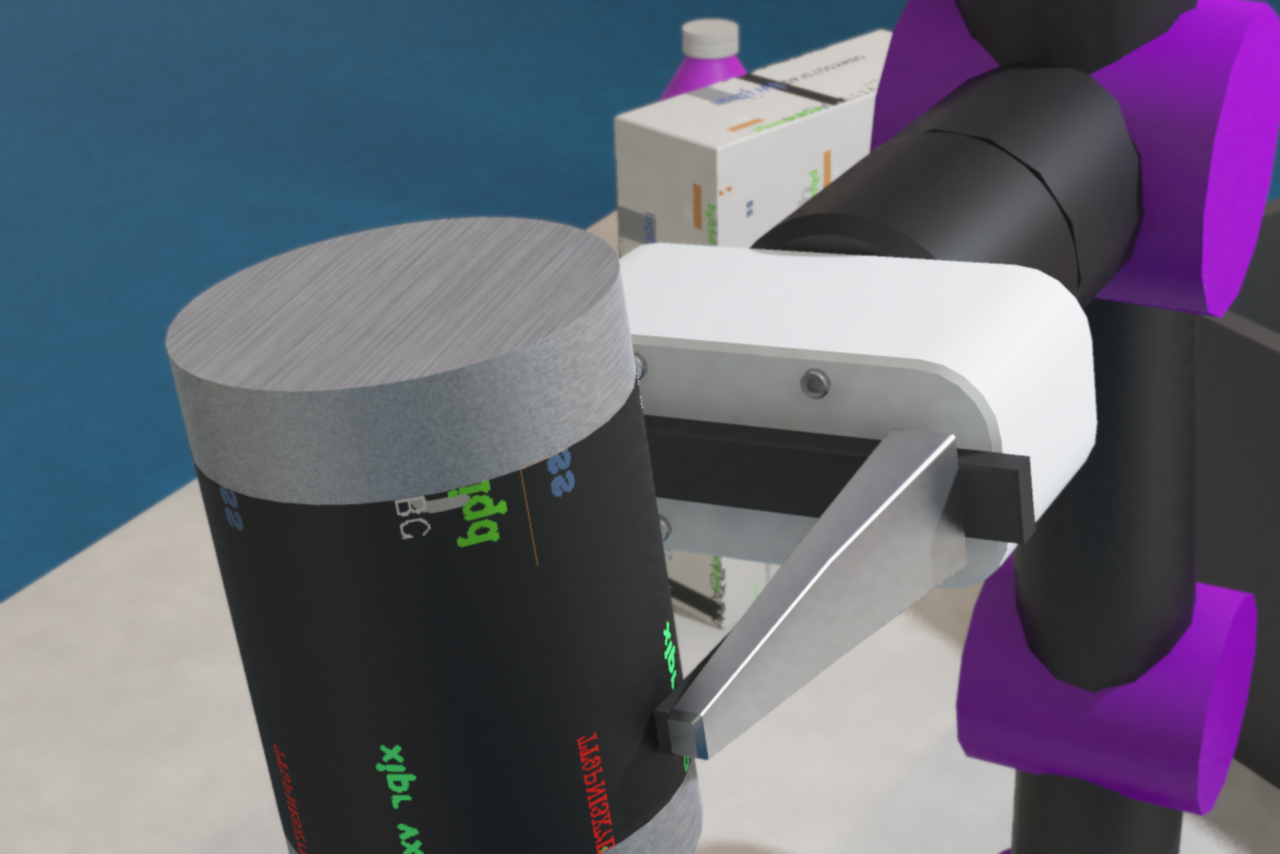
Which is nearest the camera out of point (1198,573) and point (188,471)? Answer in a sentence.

Of point (1198,573) and point (188,471), the one in front from the camera's view is point (1198,573).

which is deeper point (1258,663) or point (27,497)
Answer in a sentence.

Of point (1258,663) and point (27,497), the one with the larger depth is point (27,497).

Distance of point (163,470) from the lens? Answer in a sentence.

Point (163,470) is at a depth of 104.1 inches.

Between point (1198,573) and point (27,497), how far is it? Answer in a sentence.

The real-world distance between point (27,497) and point (1198,573) is approximately 77.3 inches.

